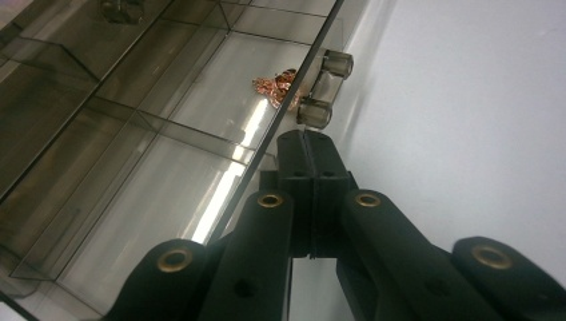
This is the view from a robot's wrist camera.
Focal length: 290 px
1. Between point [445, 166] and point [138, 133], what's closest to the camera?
point [445, 166]
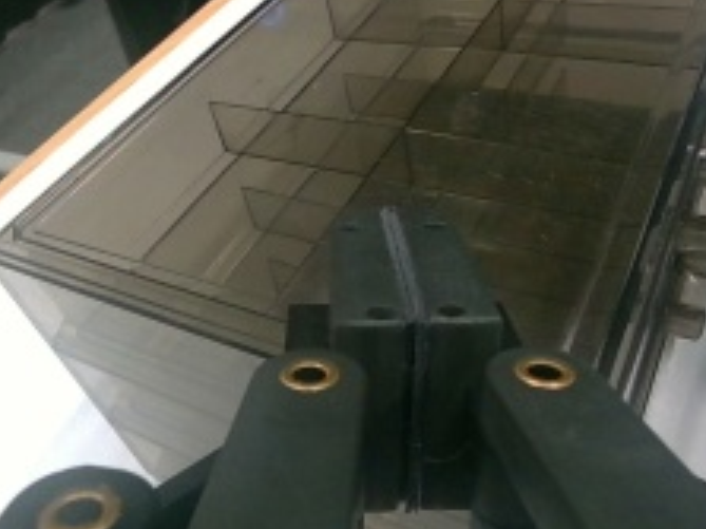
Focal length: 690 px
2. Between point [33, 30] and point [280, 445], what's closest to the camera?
point [280, 445]
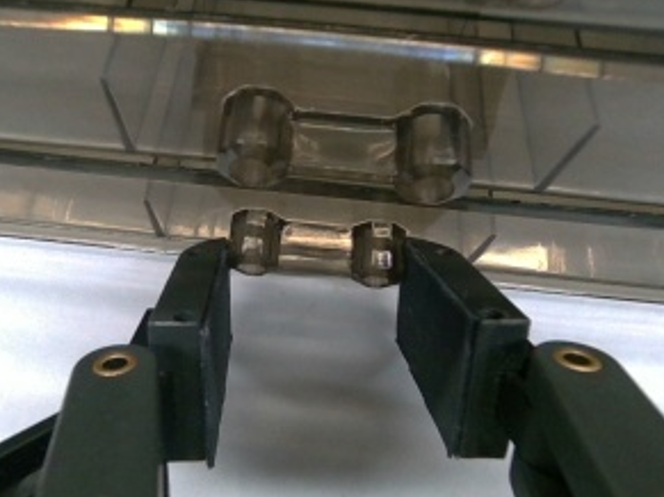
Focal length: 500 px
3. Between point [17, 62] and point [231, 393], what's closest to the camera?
point [17, 62]
